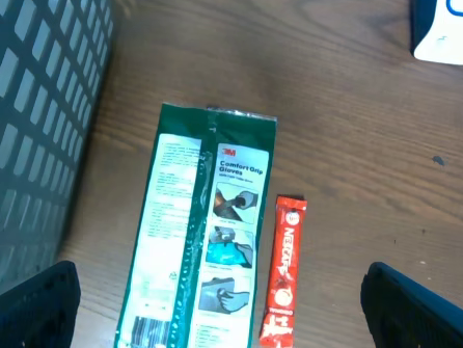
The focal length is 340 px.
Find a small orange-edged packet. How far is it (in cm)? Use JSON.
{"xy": [295, 208], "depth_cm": 38.0}
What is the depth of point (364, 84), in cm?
43.1
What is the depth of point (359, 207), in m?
0.39
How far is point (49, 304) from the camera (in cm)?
8.3
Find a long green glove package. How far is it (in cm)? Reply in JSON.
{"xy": [189, 299], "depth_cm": 34.2}
